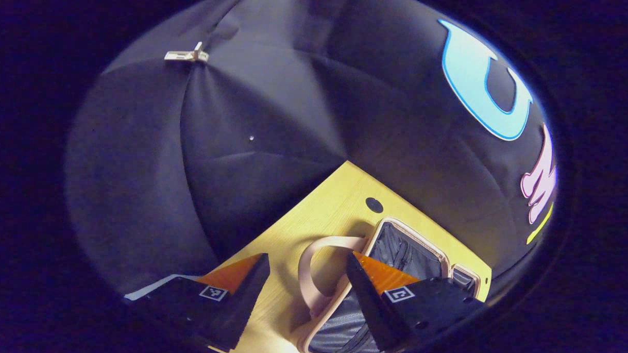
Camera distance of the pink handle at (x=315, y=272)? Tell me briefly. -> Close to 208 mm.
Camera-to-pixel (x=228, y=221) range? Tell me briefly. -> 478 mm from the camera.
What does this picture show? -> A fisheye view shows a two-fingered gripper over a light wooden surface holding a pink-trimmed case with dark fabric, in front of a dark cloth backdrop.
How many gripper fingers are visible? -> Two gripper fingers are visible.
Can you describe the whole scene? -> Two black and orange gripper fingers reach in from the bottom over a light wooden surface, where a pink-edged case with a dark lining lies. Behind it hangs dark, creased fabric with a clip near the top left and colourful letter shapes on the right. The fisheye lens leaves dark borders around the view.
